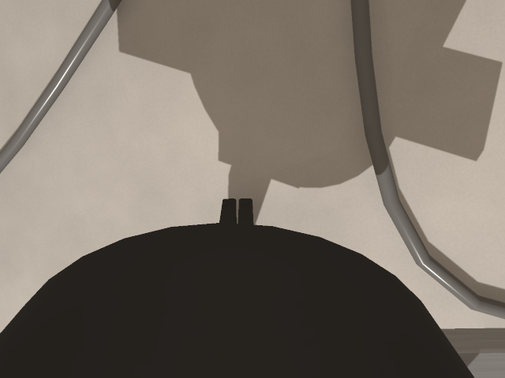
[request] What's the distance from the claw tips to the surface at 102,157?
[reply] 7.2cm
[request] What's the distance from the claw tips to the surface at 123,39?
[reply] 8.9cm
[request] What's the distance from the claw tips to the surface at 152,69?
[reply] 7.2cm
